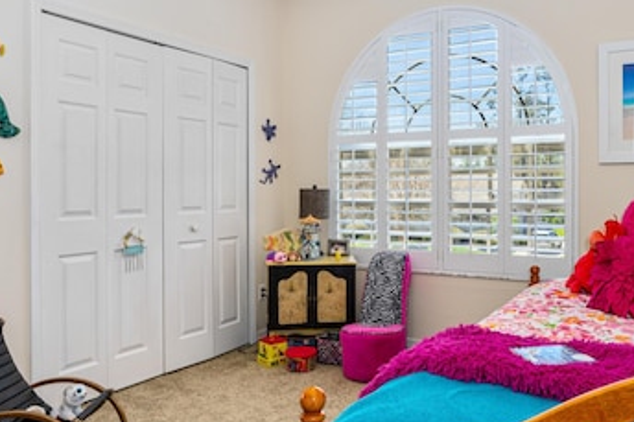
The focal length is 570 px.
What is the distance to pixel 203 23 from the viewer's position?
3.91 m

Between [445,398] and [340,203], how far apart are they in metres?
3.02

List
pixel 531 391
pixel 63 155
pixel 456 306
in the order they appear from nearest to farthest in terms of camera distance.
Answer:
pixel 531 391
pixel 63 155
pixel 456 306

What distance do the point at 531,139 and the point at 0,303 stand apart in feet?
9.91

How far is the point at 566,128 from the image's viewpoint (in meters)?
3.31

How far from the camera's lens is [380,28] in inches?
159

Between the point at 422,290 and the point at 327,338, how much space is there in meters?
0.72

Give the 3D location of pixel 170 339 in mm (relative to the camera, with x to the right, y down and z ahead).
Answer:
(-898, 809, 3791)

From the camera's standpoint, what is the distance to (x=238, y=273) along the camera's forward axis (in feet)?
14.0

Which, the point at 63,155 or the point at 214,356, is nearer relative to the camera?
the point at 63,155

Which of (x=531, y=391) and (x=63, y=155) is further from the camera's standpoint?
(x=63, y=155)

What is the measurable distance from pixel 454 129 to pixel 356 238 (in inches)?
43.1

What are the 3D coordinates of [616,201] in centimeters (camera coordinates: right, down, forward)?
(178, -5, 315)

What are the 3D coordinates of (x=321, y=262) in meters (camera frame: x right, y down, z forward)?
(0.05, 0.35, 3.97)

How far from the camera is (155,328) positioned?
3.70 meters

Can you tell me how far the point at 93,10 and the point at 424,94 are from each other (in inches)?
81.3

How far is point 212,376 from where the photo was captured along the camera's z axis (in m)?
3.70

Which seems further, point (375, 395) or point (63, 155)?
point (63, 155)

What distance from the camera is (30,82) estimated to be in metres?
3.02

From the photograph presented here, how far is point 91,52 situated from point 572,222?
2936 mm

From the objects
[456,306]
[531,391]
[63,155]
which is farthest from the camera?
[456,306]

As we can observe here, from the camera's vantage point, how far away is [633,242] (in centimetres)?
224

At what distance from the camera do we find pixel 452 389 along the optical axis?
137 centimetres
